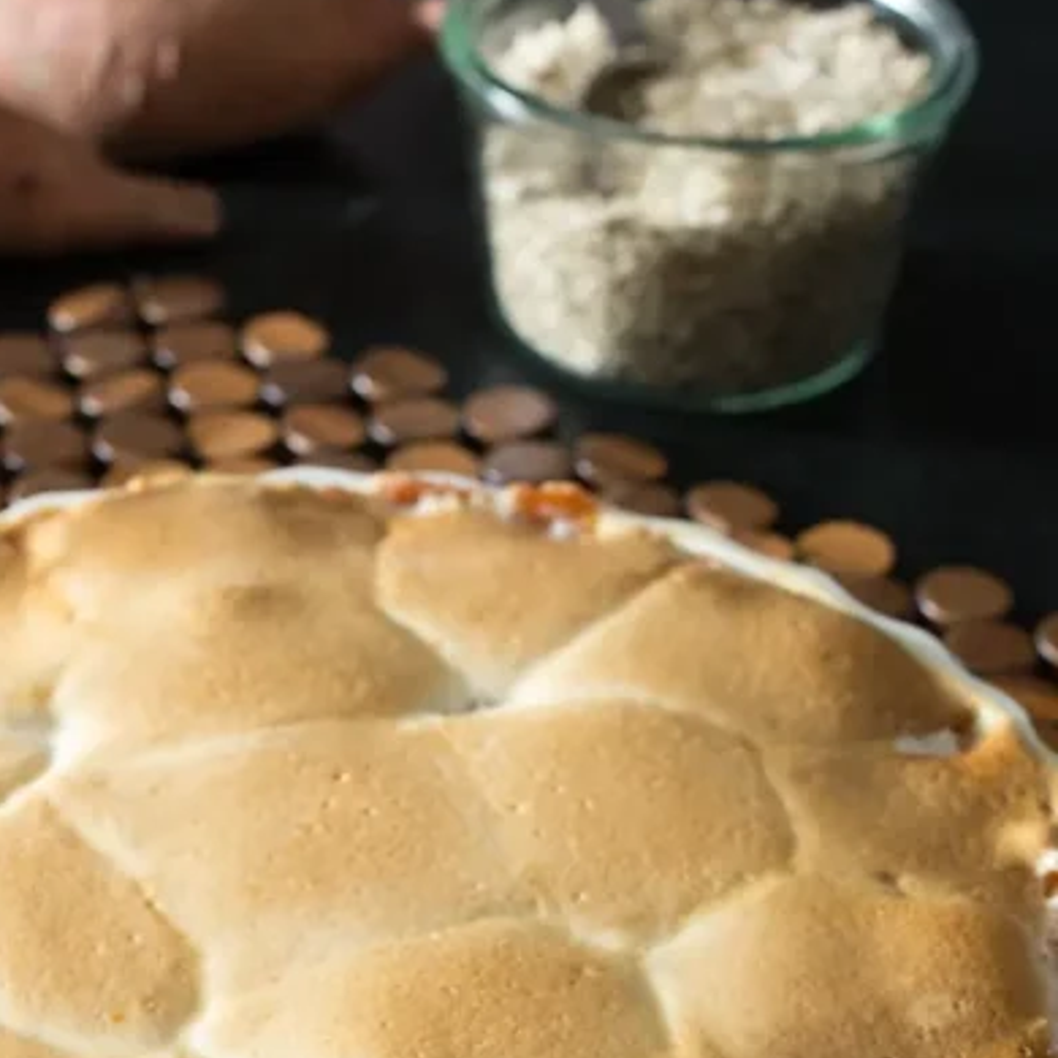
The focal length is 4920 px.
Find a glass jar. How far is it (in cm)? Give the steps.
Position in the image: (698, 202)
Edges: (486, 253), (969, 85)
Apparent size = sqrt((969 - 486)^2 + (253 - 85)^2) = 511 px
Physical size ≈ 10.0 cm
Distance from the camera = focal length * physical size / apparent size = 4920 * 10.0 / 511 = 96.3 cm
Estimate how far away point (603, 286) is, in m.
0.960
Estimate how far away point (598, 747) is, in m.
0.807
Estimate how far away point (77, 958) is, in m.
0.779
